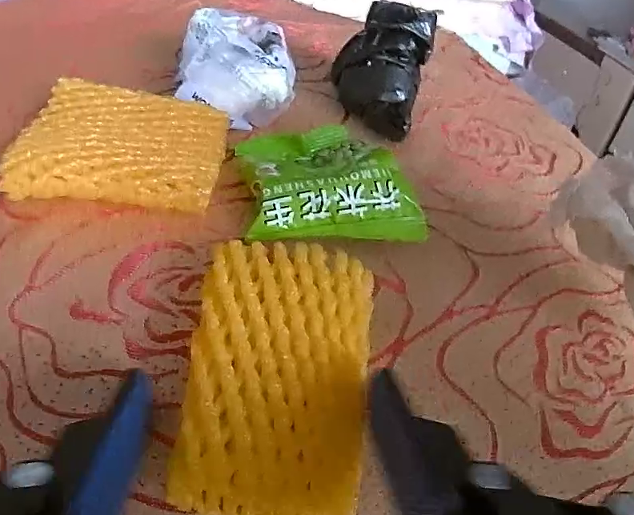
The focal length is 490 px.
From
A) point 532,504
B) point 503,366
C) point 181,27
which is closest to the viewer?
point 532,504

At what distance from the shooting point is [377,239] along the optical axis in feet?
0.552

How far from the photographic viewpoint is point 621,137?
1.394 meters

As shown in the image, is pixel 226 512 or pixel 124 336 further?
pixel 124 336

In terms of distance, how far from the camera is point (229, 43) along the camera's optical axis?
19.1cm

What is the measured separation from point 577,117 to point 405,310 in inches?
66.09

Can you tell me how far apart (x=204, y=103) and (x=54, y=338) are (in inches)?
4.41

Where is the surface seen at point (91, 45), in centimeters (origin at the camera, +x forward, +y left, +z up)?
(25.4, 13.1, 12.8)

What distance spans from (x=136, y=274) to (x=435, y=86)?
0.731ft

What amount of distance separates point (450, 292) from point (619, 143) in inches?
64.03

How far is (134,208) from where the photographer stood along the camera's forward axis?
16.5 cm

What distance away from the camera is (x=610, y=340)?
17.1cm

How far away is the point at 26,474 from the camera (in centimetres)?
6.7

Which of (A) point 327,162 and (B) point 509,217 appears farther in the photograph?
(B) point 509,217

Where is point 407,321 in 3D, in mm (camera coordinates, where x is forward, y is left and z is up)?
(157, -30, -20)

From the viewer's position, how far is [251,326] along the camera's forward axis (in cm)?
12.5

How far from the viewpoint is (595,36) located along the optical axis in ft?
4.518

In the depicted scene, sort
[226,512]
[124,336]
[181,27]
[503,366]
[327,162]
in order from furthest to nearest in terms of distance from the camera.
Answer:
1. [181,27]
2. [327,162]
3. [503,366]
4. [124,336]
5. [226,512]

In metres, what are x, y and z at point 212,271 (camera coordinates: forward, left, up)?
(0.134, 0.029, -0.004)

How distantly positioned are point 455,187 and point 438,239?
4.0 cm

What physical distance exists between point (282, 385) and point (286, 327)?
0.016 meters

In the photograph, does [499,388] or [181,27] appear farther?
[181,27]

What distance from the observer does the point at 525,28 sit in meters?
1.026
